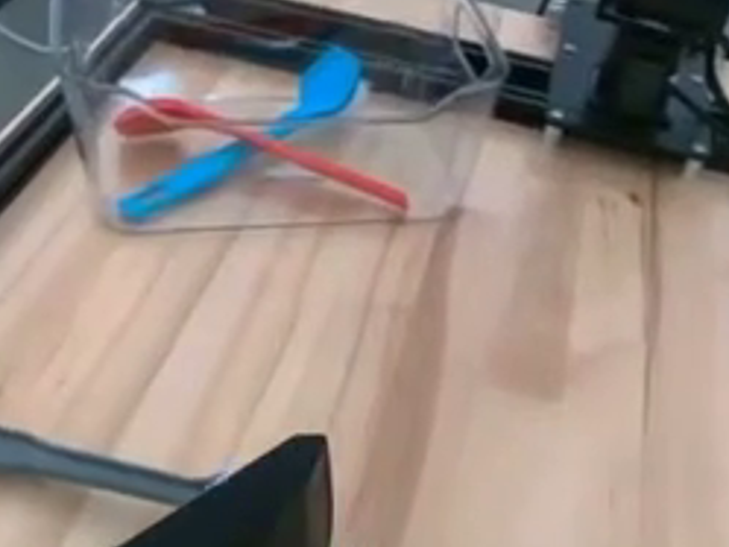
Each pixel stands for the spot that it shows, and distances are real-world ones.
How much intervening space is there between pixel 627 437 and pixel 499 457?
0.075 m

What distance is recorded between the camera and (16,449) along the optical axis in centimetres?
44.4

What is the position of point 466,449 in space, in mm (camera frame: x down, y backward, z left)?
(90, -479, -53)

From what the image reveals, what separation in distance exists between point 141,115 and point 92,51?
10.2 cm

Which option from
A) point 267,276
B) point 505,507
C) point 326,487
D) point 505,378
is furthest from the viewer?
point 267,276

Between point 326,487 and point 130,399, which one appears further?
point 130,399

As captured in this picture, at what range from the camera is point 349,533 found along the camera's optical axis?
0.437 metres

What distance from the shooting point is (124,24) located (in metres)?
0.721

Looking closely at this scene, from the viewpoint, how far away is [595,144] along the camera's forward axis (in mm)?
702

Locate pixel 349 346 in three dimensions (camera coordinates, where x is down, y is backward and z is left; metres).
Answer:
(0.041, -0.526, 0.007)

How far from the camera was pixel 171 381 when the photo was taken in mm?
497

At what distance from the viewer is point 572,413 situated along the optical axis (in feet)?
1.647

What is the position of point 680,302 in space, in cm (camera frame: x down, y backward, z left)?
(1.8, -57.9, -20.0)

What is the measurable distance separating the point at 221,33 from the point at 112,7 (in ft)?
0.255

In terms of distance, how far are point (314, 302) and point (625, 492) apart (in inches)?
8.01

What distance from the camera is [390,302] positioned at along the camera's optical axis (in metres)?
0.555

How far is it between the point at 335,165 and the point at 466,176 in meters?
0.086

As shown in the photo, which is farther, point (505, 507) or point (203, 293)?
point (203, 293)

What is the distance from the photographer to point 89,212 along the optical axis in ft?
1.938

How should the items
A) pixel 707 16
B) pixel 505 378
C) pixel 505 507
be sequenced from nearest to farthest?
pixel 505 507 < pixel 505 378 < pixel 707 16

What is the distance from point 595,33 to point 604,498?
0.448 metres

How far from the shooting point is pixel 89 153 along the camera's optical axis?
601mm

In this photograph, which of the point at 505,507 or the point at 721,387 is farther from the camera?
the point at 721,387
